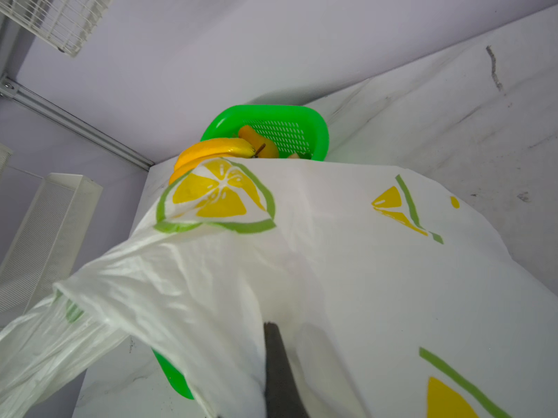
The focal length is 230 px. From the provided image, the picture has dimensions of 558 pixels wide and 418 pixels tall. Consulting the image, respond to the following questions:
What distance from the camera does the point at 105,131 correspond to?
64.4 cm

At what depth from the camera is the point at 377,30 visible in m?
0.35

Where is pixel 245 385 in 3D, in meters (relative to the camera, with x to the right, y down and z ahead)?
(-0.011, 0.051, 0.072)

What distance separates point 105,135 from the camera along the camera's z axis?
25.79 inches

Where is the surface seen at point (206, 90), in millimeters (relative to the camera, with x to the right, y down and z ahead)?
(-154, -234, 478)

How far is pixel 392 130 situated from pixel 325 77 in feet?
0.53

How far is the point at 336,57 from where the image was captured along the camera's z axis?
1.295 ft

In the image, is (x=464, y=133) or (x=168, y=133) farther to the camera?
(x=168, y=133)

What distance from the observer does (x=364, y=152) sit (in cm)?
36.3

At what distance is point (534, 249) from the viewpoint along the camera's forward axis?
9.54 inches

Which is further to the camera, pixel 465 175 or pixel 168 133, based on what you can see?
pixel 168 133

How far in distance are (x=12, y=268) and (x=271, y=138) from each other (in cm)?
62.3

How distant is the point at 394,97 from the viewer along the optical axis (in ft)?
1.20

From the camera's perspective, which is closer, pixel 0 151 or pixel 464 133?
pixel 464 133

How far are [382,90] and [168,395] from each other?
1.971ft

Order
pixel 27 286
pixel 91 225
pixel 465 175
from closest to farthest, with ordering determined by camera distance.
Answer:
pixel 465 175 → pixel 27 286 → pixel 91 225

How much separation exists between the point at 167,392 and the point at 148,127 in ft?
1.87

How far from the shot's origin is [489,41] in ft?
1.06

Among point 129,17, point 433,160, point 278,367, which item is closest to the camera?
point 278,367

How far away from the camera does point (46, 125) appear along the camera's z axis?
0.56 metres

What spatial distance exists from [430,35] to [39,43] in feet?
2.26

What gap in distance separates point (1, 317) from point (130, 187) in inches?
15.87

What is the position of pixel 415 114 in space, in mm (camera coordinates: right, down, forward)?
(189, -125, 341)
